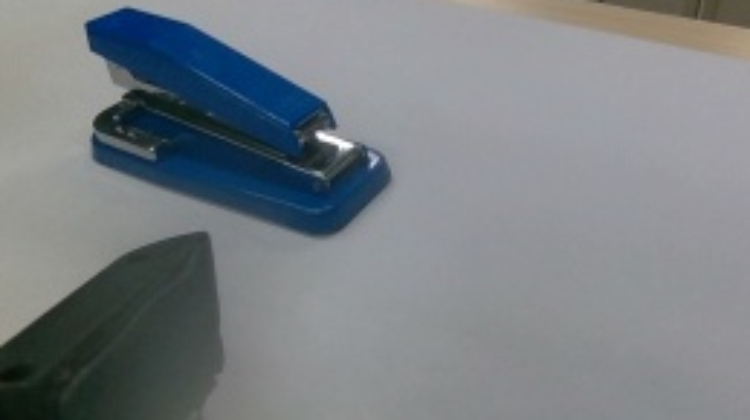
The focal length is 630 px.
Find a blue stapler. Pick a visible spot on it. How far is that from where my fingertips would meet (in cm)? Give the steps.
Where the fingertips would meet: pixel (503, 250), depth ≈ 11.2 cm
Blue stapler: pixel (212, 128), depth ≈ 25.3 cm
Ahead = object depth - fingertip depth = 25.3 - 11.2 = 14.1 cm
Right of the fingertips ≈ -10.6 cm
Down from the fingertips ≈ -4.1 cm
Distance = √(ahead² + right² + down²) = √(14.1² + (-10.6)² + (-4.1)²) = 18.1 cm
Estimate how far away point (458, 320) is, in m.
0.20
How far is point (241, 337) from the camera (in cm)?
19.9
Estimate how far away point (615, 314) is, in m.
0.21
